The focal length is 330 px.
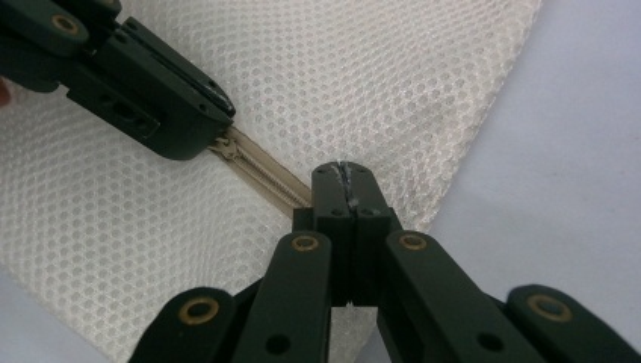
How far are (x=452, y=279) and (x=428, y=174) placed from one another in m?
0.045

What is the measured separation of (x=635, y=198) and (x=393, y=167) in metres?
0.073

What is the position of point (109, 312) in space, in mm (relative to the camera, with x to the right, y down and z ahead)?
(-67, 42, 103)

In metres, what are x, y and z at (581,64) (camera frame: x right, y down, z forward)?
(0.088, -0.039, 0.110)

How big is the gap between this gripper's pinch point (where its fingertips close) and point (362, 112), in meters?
0.032

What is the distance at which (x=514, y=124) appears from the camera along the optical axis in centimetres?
10.9

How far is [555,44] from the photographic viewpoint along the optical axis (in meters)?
0.113

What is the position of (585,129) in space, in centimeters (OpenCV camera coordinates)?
(8.6, -1.7, 10.5)

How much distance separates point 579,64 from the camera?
0.110 m

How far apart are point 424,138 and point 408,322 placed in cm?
6.4

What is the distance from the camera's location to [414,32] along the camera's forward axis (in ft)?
0.401

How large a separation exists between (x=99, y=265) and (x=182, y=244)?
32mm

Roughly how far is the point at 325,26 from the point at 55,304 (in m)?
0.146

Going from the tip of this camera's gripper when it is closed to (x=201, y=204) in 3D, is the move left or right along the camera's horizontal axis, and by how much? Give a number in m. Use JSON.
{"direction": "left", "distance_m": 0.053}

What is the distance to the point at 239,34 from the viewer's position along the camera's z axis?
12.8cm

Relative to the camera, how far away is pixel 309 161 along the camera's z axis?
103 mm

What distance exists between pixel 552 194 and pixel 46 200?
7.05 inches

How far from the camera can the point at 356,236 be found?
0.075 metres

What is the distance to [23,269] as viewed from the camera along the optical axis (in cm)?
12.4

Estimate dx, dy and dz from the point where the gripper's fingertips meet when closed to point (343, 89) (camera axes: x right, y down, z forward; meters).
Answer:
(0.000, -0.040, 0.009)

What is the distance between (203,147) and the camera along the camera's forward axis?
0.368 feet

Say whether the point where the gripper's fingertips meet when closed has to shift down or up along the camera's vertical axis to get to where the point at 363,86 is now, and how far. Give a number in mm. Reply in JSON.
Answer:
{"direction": "up", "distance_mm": 41}
